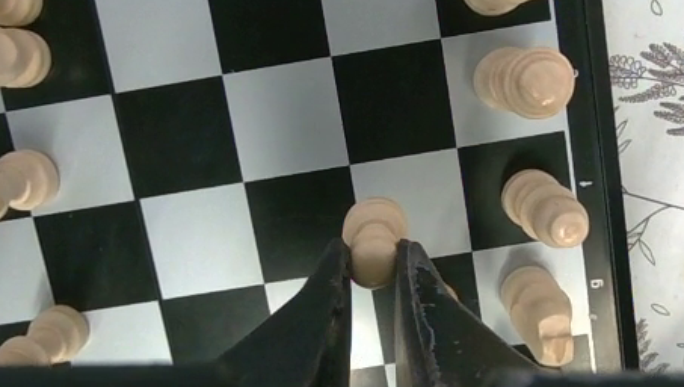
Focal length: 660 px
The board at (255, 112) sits 19.0 cm from the camera.
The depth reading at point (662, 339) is 21.3 cm.
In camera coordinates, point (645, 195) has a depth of 20.4 cm.
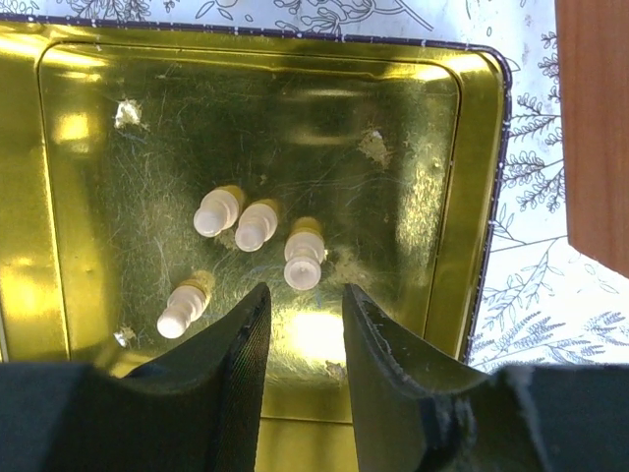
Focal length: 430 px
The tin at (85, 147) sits 17.6 cm from the camera.
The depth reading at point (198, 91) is 17.0 cm.
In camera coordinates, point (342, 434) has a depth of 21.2 cm.
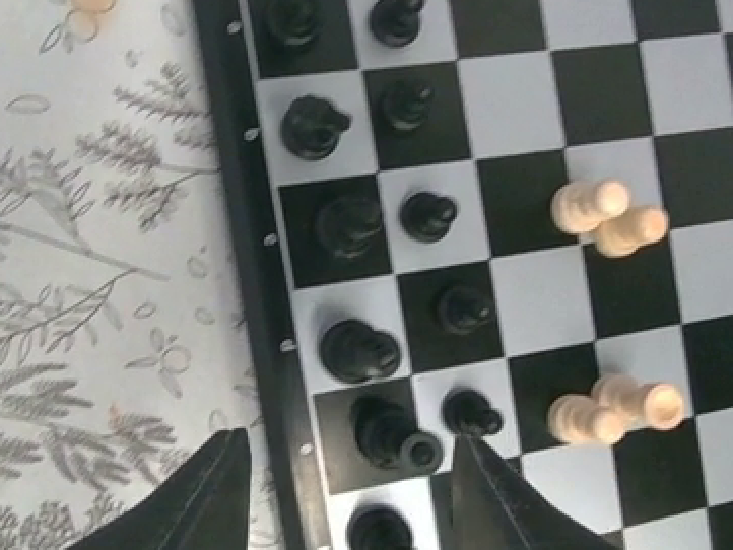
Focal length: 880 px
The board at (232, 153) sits 26.1 cm from the camera.
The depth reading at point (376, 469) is 26.4 cm.
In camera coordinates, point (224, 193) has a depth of 27.6 cm.
